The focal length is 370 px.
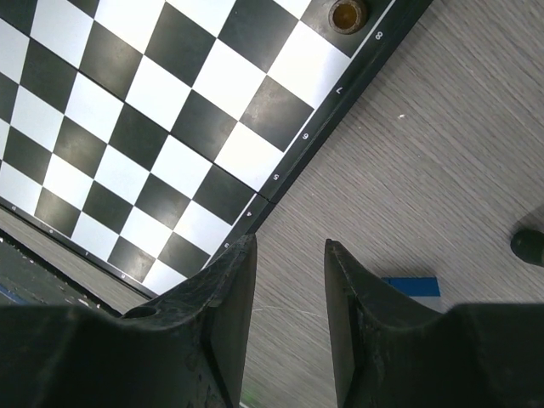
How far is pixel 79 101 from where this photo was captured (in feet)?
0.762

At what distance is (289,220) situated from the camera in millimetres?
255

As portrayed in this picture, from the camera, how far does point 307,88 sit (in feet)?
0.641

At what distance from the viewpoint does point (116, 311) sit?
346 mm

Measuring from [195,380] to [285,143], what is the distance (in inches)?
6.43

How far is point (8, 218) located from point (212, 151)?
0.210 m

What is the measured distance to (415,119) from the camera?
204mm

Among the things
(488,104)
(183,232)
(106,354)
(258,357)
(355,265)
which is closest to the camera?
(106,354)

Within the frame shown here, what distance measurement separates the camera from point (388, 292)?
88 millimetres

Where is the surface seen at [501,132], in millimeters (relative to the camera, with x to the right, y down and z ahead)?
(128, -40, 195)

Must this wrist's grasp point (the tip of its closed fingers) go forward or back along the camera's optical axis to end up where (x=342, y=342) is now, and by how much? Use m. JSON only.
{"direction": "back", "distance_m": 0.065}

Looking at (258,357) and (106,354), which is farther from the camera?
(258,357)

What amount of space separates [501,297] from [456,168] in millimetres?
104

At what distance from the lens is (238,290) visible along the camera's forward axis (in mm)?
106

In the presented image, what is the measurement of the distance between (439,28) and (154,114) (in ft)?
0.541

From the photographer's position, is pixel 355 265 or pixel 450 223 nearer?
pixel 355 265

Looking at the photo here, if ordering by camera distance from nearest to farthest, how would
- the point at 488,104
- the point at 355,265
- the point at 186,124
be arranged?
the point at 355,265 → the point at 488,104 → the point at 186,124

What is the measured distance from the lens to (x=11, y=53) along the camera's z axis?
0.750 feet

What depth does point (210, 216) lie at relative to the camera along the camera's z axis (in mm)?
249

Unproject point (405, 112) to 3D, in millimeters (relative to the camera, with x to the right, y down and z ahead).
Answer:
(76, -52, 204)

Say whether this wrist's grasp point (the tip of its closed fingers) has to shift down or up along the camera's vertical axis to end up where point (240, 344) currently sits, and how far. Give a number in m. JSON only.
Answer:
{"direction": "down", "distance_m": 0.025}

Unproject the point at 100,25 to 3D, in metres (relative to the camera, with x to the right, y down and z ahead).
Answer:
(-0.094, -0.098, 0.207)

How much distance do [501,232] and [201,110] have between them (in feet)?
0.654

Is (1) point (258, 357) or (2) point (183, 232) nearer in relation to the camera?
(2) point (183, 232)

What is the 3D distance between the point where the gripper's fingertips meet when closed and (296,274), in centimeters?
13.2

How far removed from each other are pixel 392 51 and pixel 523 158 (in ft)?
0.324

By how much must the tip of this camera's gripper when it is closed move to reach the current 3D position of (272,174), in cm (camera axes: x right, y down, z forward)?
(-0.6, -3.5, 7.4)
